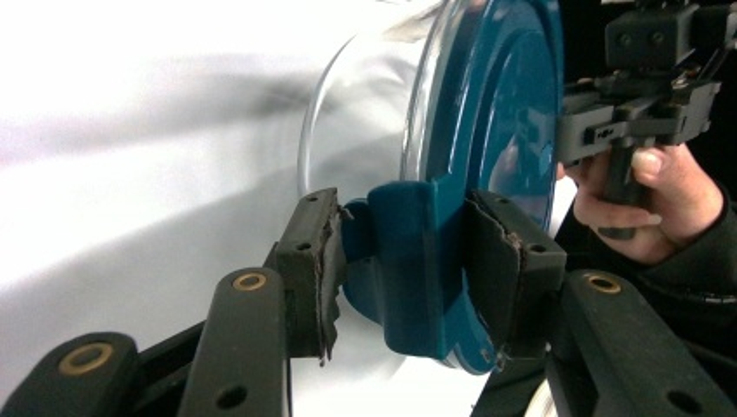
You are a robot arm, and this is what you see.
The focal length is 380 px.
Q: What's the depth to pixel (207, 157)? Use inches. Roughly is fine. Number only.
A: 6
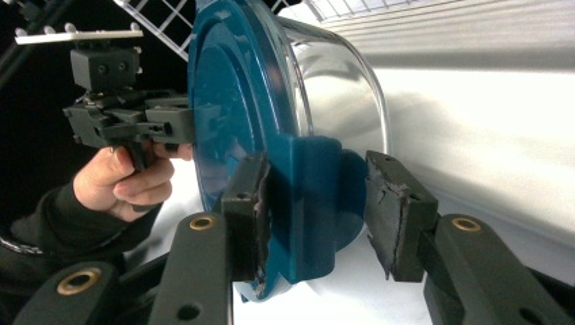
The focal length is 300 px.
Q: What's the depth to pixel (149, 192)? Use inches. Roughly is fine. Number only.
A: 11
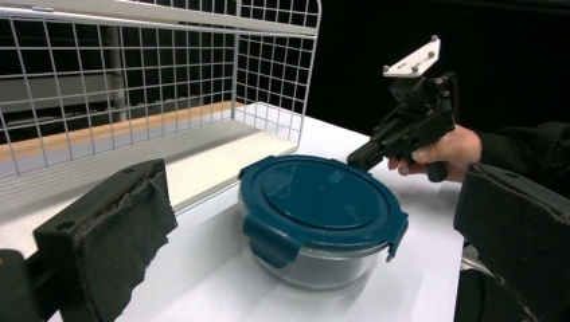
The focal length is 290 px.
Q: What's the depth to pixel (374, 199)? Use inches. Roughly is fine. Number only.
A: 11
